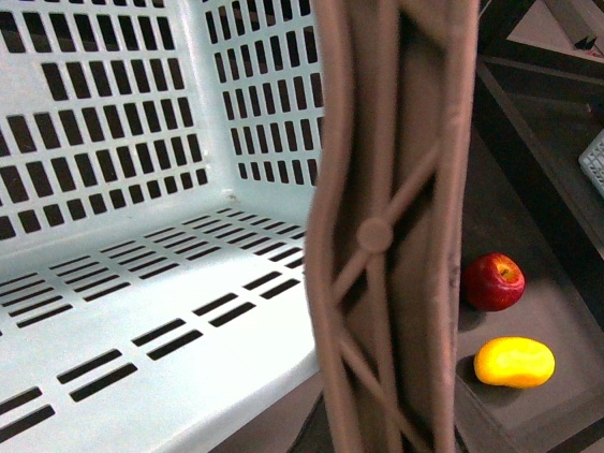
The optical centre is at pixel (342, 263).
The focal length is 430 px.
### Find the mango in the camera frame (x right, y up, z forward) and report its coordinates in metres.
(0.209, -0.119, 0.517)

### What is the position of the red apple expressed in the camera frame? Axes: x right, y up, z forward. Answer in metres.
(0.199, -0.022, 0.566)

